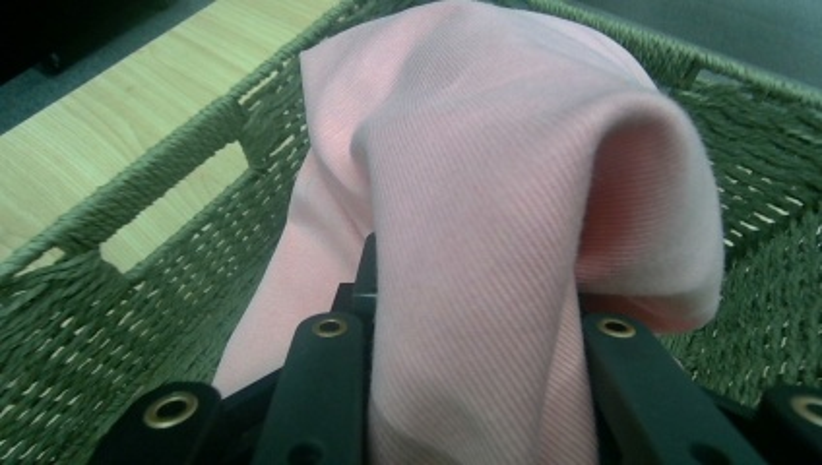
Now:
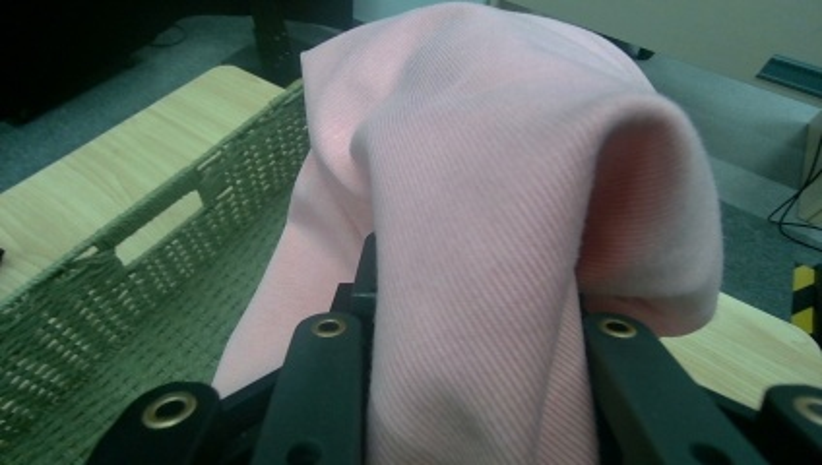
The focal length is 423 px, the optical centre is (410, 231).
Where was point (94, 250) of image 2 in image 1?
[55, 256]
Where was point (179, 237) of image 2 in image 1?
[212, 219]
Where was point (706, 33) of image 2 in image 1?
out of view
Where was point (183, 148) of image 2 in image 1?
[217, 83]
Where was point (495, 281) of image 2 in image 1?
moved
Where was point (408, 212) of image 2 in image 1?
moved
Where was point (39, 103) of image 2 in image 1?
[71, 50]
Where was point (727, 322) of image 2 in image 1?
out of view
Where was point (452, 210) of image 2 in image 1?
moved
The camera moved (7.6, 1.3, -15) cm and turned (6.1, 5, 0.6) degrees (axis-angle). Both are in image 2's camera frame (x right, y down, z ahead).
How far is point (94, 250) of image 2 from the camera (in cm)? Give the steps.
Match in image 1: (55, 256)
Lens distortion: small
With the camera's turn undone = (55, 256) rotated by (-6.1, -5, -0.6) degrees = (-18, 310)
Parallax in x = -18 - 94 = -112 px
Pixels from centre = -18 - 410 = -428 px
Depth = (focal length * move right - pixels from centre * move ahead) / parallax = (423 * 7.6 - (-428) * (-15)) / (-112) = (3214.8 - 6420) / (-112) = -3205.2 / (-112) = 28.6 cm
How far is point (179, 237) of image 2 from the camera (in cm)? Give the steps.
Match in image 1: (212, 219)
Lens distortion: small
With the camera's turn undone = (212, 219) rotated by (-6.1, -5, -0.6) degrees = (164, 267)
Parallax in y = 267 - 237 = 30 px
Pixels from centre = 267 - 231 = 36 px
Depth = (focal length * move down - pixels from centre * move ahead) / parallax = (423 * 1.3 - 36 * (-15)) / 30 = (549.9 - (-540)) / 30 = 1089.9 / 30 = 36.3 cm
